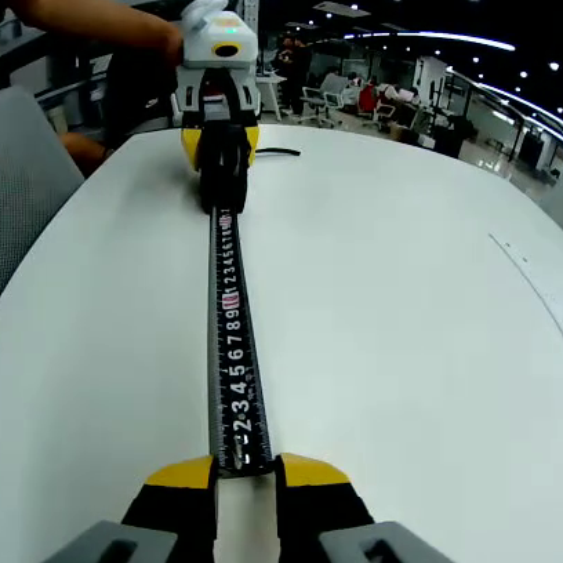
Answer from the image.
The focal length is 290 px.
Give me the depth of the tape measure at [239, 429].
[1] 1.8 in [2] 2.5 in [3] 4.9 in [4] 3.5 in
[3]
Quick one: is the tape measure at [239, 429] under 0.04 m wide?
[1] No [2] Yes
[2]
